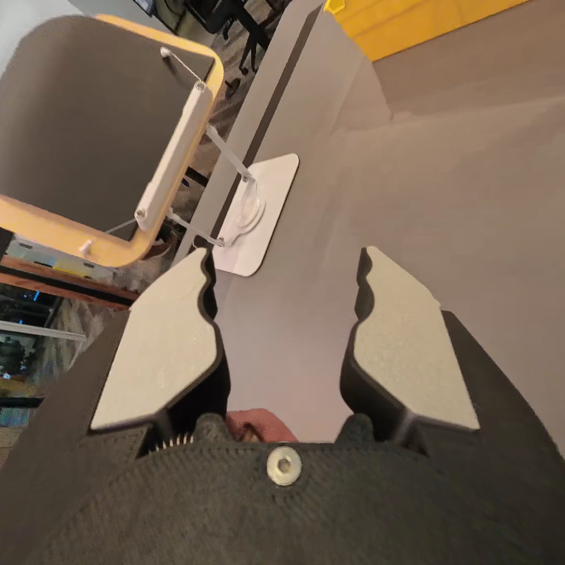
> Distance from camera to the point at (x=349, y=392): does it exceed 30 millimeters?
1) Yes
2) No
1
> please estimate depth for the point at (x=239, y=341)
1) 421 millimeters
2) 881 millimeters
1
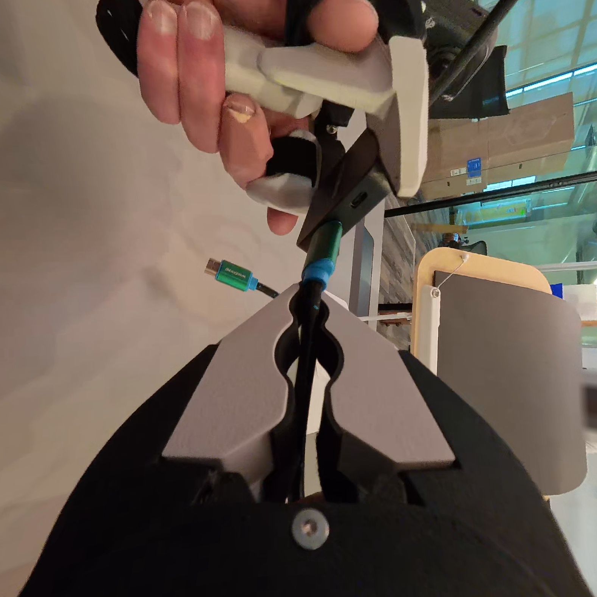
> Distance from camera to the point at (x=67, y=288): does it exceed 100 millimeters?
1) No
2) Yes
2
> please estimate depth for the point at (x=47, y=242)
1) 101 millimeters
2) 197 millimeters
2
